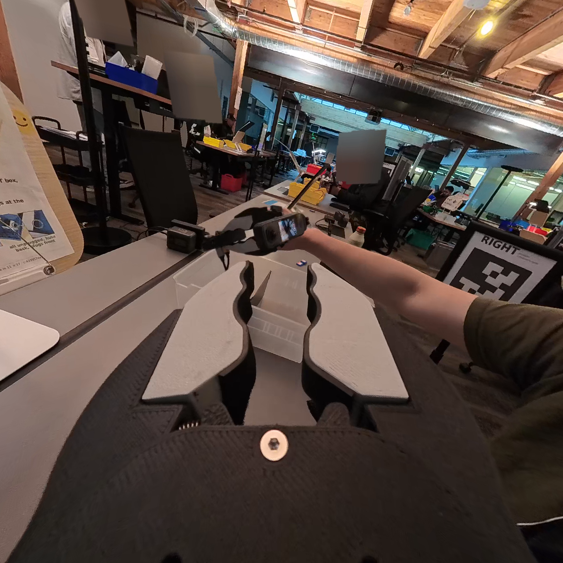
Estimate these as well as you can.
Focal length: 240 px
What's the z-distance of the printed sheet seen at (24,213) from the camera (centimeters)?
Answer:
Somewhere near 28.9 cm.
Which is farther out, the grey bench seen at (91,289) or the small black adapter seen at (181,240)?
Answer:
I'd go with the small black adapter.
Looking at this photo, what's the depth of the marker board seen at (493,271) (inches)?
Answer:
About 27.0 in from the camera.
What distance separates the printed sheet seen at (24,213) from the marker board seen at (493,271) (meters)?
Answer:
That's roughly 1.013 m.
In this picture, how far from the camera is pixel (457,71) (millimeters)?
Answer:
Around 4430 mm.
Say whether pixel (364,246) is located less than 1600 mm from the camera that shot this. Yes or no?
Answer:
no
